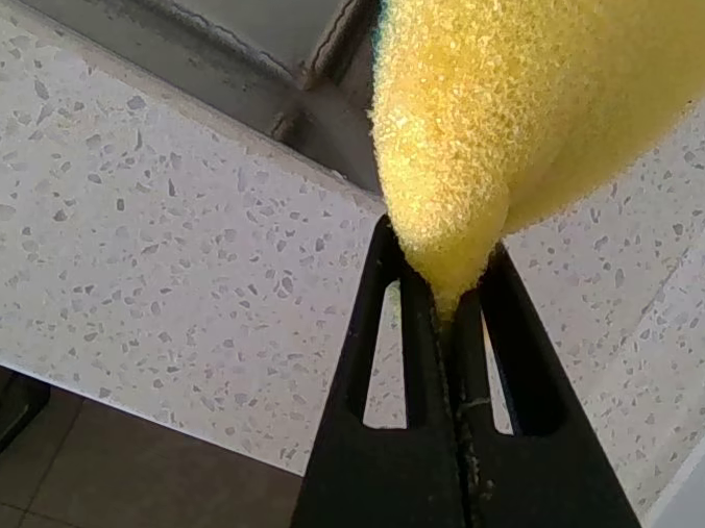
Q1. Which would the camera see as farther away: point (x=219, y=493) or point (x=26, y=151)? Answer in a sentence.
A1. Between point (x=219, y=493) and point (x=26, y=151), the more distant from the lens is point (x=219, y=493).

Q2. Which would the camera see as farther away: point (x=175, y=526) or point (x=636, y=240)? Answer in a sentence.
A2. Between point (x=175, y=526) and point (x=636, y=240), the more distant from the lens is point (x=175, y=526).

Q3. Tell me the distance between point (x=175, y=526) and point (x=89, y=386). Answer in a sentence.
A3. As the crow flies, point (x=175, y=526) to point (x=89, y=386) is 1225 mm.

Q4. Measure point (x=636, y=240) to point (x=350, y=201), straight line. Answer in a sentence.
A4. The Euclidean distance from point (x=636, y=240) to point (x=350, y=201) measures 110 mm.

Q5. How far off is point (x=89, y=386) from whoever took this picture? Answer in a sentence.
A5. Looking through the camera, point (x=89, y=386) is about 227 mm away.

